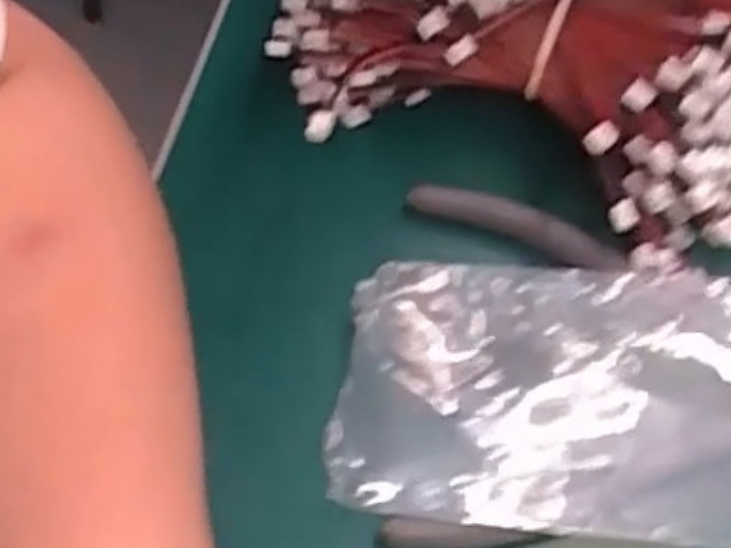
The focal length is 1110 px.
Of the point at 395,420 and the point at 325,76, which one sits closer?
the point at 395,420

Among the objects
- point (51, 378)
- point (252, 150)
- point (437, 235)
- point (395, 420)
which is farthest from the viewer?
point (252, 150)

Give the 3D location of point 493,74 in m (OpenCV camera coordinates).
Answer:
(0.041, -0.063, 0.351)

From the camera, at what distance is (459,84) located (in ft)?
1.162

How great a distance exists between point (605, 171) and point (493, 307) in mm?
52

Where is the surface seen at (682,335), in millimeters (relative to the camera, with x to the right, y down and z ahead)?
(93, 18, 331)

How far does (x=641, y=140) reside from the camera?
323 mm

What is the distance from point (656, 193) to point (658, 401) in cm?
6.0

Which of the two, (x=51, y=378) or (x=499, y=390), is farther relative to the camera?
(x=499, y=390)

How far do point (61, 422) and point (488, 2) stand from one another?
165 mm

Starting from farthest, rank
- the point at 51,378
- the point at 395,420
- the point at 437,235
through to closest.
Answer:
the point at 437,235 → the point at 395,420 → the point at 51,378

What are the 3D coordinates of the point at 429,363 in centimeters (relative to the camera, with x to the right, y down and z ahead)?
(1.8, 2.6, 31.8)

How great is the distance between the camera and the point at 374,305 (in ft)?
1.069

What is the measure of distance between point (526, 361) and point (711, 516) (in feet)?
0.210

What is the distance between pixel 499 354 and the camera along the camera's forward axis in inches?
12.75

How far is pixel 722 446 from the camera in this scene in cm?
31.4

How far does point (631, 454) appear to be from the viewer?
307 millimetres

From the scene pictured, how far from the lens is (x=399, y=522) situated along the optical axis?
0.300 meters

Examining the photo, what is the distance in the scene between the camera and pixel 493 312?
13.10 inches

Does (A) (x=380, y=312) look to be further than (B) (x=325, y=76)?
No

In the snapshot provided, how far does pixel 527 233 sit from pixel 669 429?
0.239ft

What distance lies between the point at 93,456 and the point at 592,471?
0.134 metres

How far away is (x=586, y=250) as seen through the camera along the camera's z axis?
341mm
